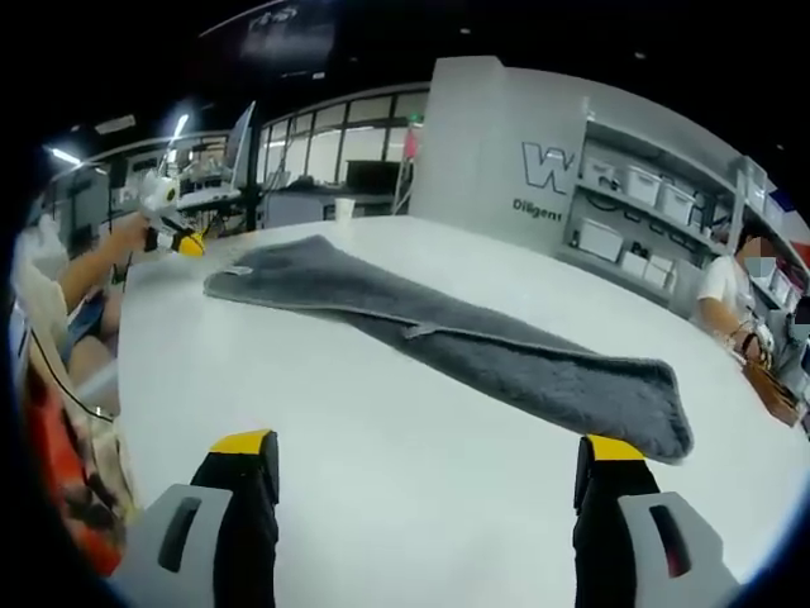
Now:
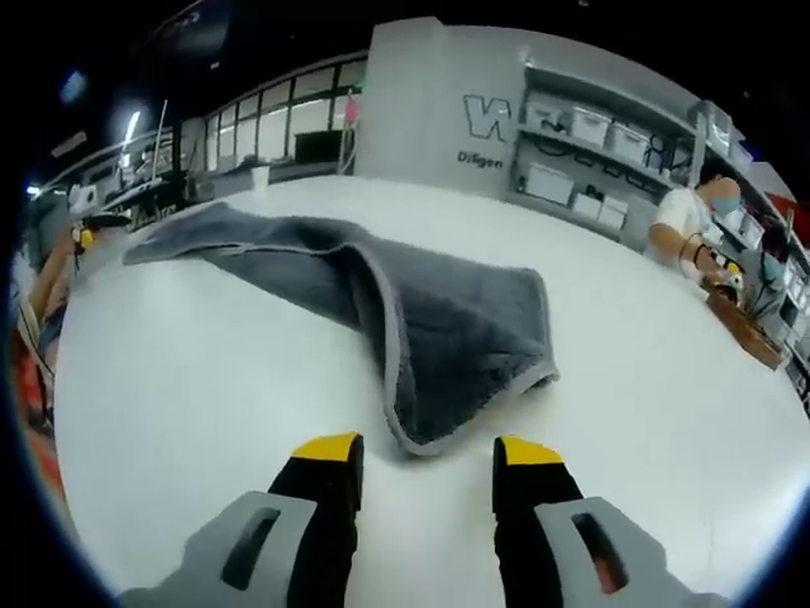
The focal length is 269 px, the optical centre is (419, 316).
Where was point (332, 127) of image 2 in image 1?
[386, 158]
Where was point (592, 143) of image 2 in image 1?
[644, 203]
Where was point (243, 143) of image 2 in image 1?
[293, 161]
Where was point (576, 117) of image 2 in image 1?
[631, 175]
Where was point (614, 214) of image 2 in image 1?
[658, 273]
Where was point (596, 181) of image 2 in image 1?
[642, 238]
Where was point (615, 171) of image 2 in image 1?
[660, 228]
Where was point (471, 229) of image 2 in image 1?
[586, 315]
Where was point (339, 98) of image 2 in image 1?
[395, 129]
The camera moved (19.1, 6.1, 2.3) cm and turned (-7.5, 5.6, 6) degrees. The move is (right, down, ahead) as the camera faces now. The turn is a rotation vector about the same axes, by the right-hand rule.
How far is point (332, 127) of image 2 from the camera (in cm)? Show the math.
Match in image 1: (386, 158)
Lens distortion: too large to triangulate
Depth by eye ≈ 311.0 cm
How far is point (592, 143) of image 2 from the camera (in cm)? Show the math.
Match in image 1: (644, 203)
Lens distortion: too large to triangulate
Depth by eye ≈ 128.5 cm
